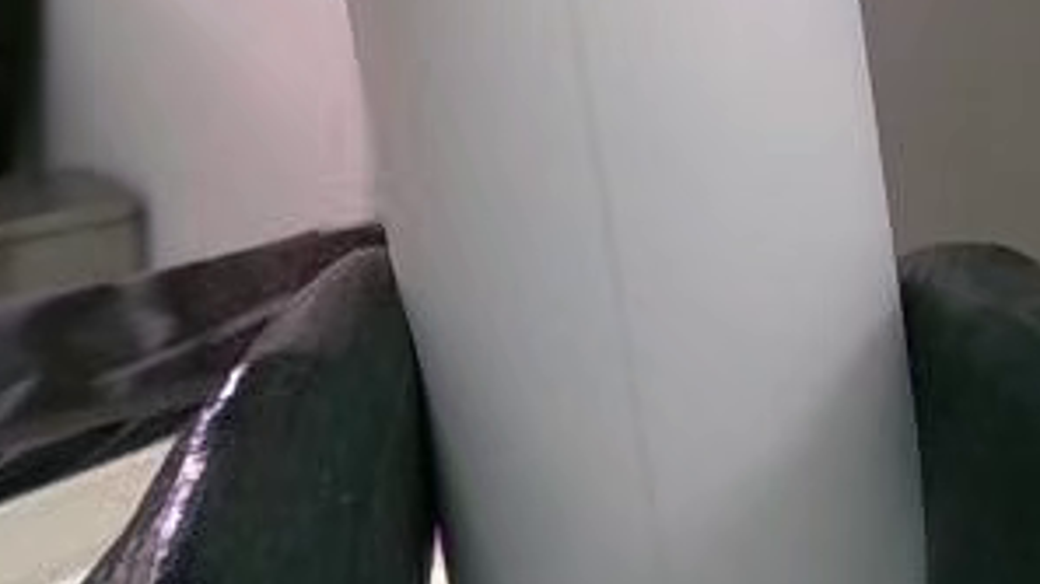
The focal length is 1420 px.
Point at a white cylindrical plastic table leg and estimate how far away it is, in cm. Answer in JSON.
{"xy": [597, 194], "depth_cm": 7.9}
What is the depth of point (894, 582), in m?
0.083
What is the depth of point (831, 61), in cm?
8.4
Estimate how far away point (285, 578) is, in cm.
6.3
